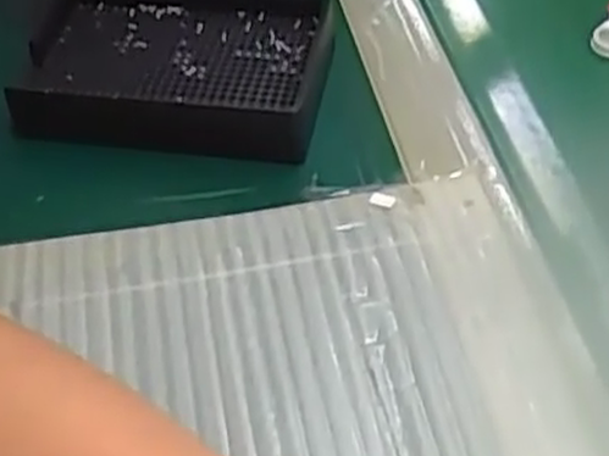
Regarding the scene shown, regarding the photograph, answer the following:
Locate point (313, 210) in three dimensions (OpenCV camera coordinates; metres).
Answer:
(0.004, -0.007, 0.400)

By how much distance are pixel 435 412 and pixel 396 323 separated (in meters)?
0.040

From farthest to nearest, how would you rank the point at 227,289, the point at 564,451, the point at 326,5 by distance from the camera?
the point at 326,5 > the point at 227,289 > the point at 564,451

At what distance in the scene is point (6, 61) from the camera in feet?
1.680

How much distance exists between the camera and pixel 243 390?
1.122 feet

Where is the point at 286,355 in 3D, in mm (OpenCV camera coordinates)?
(-7, 46, 351)

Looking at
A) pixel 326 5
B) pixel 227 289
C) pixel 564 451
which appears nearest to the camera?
pixel 564 451

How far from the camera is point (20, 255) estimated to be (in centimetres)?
39.5

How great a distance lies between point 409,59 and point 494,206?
0.341ft

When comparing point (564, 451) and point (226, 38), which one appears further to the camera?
point (226, 38)

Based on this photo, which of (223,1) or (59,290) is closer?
(59,290)

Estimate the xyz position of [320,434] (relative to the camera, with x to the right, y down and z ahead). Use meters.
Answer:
(0.005, 0.070, 0.329)

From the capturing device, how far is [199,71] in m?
0.445

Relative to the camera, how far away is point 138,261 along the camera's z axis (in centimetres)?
38.5

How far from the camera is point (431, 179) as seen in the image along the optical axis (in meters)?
0.412

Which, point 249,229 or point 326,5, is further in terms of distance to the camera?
point 326,5

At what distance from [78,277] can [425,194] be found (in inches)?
5.78

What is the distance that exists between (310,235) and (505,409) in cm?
10.4

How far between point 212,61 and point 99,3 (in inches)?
2.97

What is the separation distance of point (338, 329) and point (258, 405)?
44 mm

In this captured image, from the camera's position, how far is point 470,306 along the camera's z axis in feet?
1.217

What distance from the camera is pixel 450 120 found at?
0.428 m

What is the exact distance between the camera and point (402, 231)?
15.35 inches
